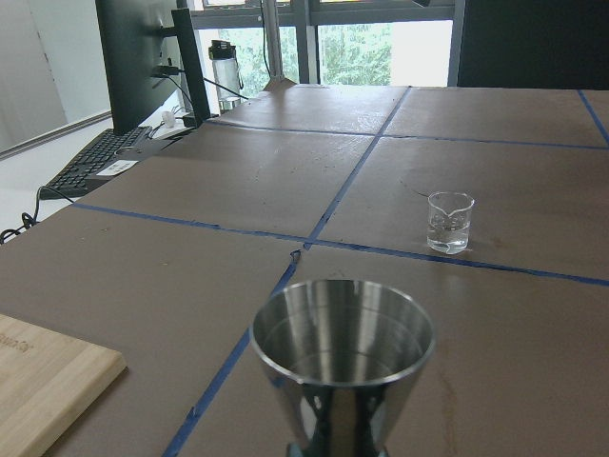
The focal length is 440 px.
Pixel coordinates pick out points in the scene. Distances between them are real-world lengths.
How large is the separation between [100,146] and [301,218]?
0.81 meters

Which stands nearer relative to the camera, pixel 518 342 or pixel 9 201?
pixel 518 342

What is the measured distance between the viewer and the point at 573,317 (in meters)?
0.41

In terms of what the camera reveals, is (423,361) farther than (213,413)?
No

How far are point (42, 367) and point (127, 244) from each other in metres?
0.23

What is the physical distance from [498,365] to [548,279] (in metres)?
0.14

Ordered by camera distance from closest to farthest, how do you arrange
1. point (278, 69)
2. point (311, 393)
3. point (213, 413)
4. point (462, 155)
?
point (311, 393) < point (213, 413) < point (462, 155) < point (278, 69)

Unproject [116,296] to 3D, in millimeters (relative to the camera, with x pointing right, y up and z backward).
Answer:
(-204, -71, -479)

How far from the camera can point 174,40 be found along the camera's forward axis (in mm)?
1086

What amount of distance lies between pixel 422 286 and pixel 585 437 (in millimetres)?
193

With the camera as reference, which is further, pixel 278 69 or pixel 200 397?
pixel 278 69

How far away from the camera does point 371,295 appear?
20.3 cm

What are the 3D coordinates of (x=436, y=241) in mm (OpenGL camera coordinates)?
(152, -12, -514)

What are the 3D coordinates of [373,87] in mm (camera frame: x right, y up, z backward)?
(186, 392, -1205)

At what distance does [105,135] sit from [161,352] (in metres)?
1.03

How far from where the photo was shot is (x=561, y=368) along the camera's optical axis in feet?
1.18

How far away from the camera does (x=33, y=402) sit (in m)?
0.34

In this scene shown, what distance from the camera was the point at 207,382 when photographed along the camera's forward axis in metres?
0.37

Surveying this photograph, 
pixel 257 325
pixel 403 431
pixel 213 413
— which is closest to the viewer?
pixel 257 325

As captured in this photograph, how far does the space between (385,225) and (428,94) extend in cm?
65.5

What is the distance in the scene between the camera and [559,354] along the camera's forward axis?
37.2 centimetres

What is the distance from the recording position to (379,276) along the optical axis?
48.2 centimetres

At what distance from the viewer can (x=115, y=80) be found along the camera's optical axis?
811 mm
